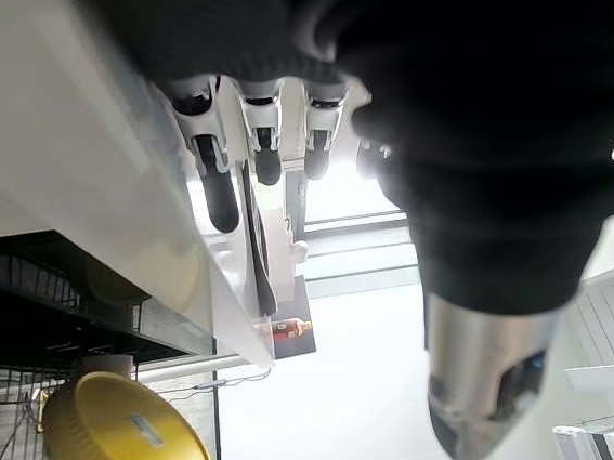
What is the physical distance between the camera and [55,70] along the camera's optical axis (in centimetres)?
6.4

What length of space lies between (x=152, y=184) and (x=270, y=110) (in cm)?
7.1

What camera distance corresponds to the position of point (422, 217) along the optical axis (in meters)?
0.06

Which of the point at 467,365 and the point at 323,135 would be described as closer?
the point at 467,365

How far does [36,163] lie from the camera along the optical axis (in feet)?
0.27

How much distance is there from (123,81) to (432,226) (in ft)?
0.23

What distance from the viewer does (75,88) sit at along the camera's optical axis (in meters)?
0.07

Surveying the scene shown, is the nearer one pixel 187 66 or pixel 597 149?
pixel 597 149

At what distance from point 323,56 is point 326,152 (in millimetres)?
100

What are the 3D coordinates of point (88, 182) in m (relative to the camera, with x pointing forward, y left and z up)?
(0.091, 0.057, 0.012)

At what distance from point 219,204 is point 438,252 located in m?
0.11

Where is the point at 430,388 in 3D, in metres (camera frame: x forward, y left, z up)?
(0.086, -0.032, -0.041)

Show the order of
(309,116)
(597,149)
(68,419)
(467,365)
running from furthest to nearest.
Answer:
1. (68,419)
2. (309,116)
3. (467,365)
4. (597,149)

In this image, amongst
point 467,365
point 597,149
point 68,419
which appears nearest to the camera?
point 597,149

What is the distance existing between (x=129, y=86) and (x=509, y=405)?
0.11 m

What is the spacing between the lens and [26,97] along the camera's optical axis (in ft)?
0.22

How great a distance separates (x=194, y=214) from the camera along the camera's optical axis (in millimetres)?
130

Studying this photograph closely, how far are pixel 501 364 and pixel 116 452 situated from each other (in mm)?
351

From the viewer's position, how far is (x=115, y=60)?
7.2 cm

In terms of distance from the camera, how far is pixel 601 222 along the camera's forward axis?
55 millimetres

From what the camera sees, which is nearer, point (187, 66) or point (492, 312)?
point (492, 312)

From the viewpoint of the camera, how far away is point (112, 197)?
9.9cm

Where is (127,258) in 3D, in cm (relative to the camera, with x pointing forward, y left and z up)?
(13.0, 6.8, -1.1)
